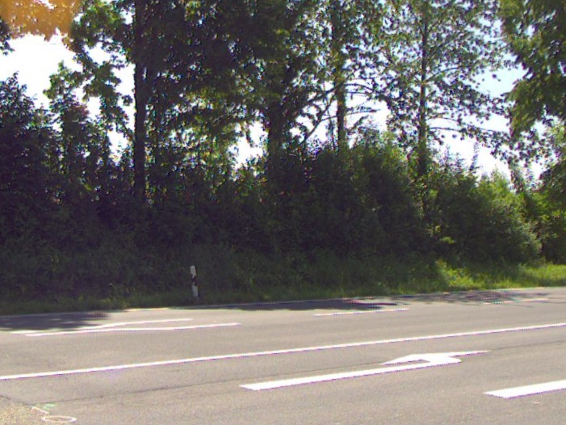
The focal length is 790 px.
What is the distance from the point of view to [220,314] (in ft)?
46.2

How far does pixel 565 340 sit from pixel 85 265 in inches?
494

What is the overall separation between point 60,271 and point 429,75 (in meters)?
23.7

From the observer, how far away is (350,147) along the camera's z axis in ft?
104

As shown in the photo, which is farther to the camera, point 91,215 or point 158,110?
point 158,110

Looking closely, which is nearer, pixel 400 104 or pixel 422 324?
pixel 422 324

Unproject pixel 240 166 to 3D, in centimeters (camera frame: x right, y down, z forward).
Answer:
(-160, -161, 2927)

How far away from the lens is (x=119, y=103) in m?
25.5

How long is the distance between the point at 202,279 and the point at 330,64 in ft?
48.1

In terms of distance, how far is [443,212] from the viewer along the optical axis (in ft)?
119

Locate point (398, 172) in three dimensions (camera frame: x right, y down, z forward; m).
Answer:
(4.44, -1.54, 34.14)

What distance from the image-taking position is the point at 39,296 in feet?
54.8

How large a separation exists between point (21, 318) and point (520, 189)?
39938 mm

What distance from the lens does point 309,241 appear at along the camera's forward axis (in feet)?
95.3

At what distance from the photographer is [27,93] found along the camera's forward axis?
69.8 feet

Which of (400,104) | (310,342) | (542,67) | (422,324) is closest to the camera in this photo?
(310,342)

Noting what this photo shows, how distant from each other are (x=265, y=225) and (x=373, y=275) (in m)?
4.21

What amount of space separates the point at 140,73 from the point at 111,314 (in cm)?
1295

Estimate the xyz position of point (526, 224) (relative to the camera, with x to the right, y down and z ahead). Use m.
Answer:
(12.67, 0.65, 47.30)

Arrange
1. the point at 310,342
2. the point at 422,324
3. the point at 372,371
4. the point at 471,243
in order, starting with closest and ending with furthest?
the point at 372,371 → the point at 310,342 → the point at 422,324 → the point at 471,243

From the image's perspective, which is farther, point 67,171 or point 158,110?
point 158,110

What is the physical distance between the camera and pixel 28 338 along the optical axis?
10114 millimetres

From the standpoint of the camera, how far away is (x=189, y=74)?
2546 centimetres
